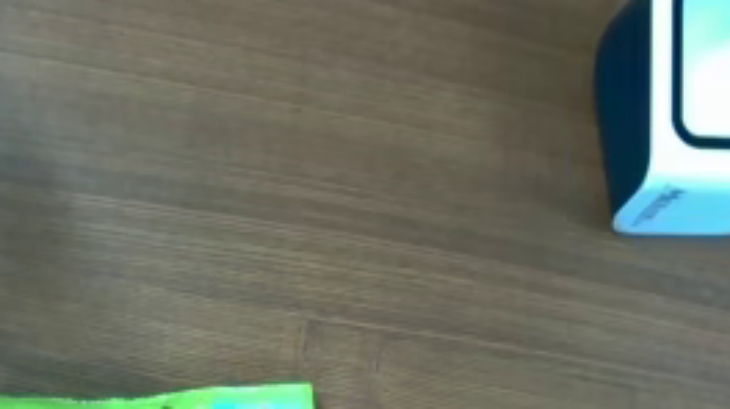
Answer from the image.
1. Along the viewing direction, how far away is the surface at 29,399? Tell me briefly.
Roughly 0.366m from the viewpoint.
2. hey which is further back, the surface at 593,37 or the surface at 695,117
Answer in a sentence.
The surface at 593,37 sits farther back.
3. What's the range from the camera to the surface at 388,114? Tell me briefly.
0.480m or so.
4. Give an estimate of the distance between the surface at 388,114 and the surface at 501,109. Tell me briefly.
approx 0.065m
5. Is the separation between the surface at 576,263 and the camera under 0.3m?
No.
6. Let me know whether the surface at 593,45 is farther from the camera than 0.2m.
Yes.
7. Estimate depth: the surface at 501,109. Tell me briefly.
Approximately 0.499m.
